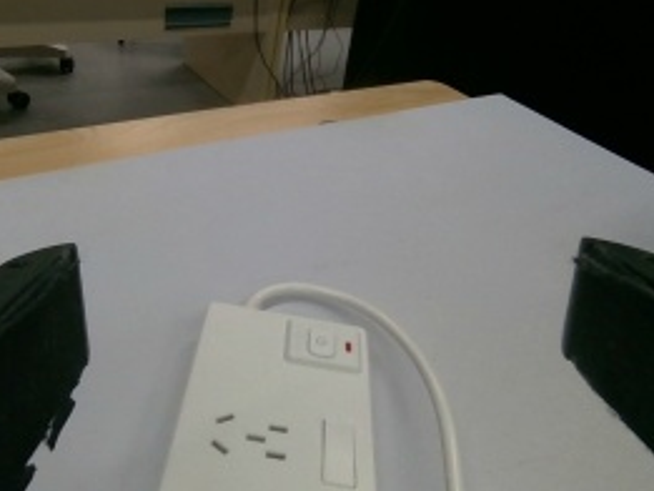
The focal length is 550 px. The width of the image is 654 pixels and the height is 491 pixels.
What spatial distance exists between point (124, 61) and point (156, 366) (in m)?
2.110

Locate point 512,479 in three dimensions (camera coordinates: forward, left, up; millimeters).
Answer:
(271, -87, -111)

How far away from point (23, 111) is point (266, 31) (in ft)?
2.669

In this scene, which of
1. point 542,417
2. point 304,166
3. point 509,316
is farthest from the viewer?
point 304,166

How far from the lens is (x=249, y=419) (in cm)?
23.4

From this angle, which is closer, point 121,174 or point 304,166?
point 121,174

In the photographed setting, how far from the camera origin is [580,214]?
0.498 metres

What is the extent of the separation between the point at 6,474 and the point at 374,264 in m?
0.322

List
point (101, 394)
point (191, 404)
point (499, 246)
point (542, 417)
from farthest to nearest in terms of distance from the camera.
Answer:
point (499, 246) → point (542, 417) → point (101, 394) → point (191, 404)

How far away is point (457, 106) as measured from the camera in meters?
0.646

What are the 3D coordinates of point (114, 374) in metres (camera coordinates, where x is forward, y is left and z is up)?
(0.263, 0.106, -0.065)

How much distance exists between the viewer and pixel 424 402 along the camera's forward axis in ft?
0.971

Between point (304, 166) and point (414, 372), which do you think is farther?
point (304, 166)

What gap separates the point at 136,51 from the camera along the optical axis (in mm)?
2189

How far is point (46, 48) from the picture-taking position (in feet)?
6.148

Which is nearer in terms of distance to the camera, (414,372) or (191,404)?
(191,404)

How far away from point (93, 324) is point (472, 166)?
0.378m

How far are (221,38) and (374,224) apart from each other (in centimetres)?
170.6

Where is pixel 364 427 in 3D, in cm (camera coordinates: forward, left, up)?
(24.6, -1.6, -8.0)

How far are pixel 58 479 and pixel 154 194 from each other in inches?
8.60

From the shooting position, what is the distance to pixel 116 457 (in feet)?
0.761

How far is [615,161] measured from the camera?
61.0 centimetres

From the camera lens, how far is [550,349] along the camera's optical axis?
35.0 centimetres
